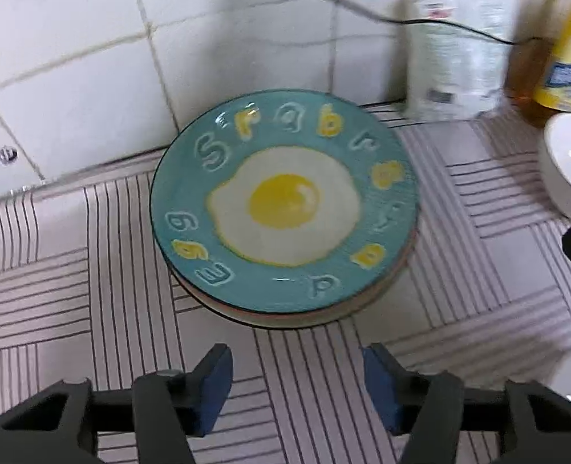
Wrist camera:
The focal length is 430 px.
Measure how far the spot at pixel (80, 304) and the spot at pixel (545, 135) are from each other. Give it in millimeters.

421 mm

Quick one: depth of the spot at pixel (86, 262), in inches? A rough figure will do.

13 in

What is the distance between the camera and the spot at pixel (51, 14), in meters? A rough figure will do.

0.25 m

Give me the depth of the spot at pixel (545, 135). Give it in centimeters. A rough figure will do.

32 cm

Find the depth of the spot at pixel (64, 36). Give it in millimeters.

269 mm

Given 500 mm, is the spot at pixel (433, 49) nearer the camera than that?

yes

